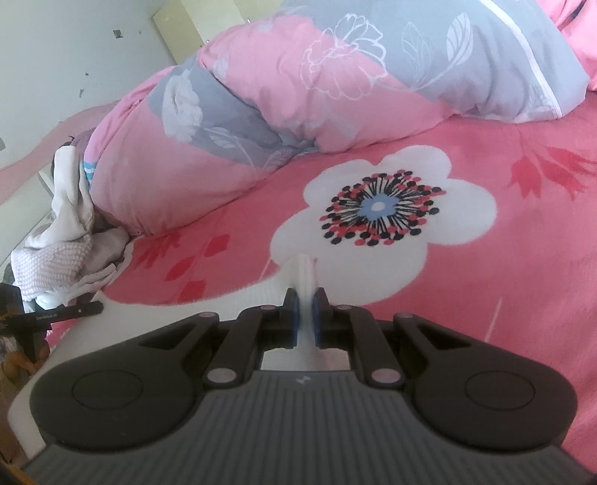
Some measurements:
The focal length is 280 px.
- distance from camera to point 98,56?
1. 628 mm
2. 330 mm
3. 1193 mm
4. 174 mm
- 3
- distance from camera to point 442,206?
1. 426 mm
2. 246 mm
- 2
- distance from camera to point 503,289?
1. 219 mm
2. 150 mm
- 2
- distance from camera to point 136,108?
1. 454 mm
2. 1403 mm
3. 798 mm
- 1
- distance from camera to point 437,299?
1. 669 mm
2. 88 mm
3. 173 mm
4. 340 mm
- 3
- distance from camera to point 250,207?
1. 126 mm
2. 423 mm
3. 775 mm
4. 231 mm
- 2
